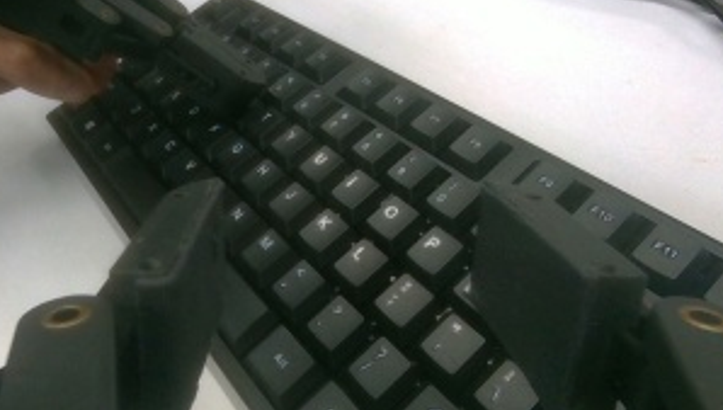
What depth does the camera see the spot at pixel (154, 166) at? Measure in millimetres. 224 mm
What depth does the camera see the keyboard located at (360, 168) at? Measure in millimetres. 200 mm
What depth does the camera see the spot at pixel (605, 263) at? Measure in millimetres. 74 mm
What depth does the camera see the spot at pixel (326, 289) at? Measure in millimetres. 170 mm
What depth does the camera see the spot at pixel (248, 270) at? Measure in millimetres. 181 mm
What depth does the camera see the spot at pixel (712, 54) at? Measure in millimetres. 228 mm
